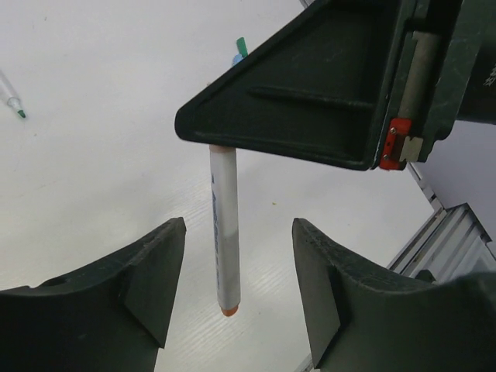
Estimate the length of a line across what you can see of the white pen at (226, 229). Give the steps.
Physical size: about 1.2 cm
Edge pixels: (214, 230), (238, 229)
Apparent size = sqrt((238 - 214)^2 + (230 - 229)^2) = 24 px
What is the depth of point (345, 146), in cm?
12.7
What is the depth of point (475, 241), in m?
0.588
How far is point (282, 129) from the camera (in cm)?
12.6
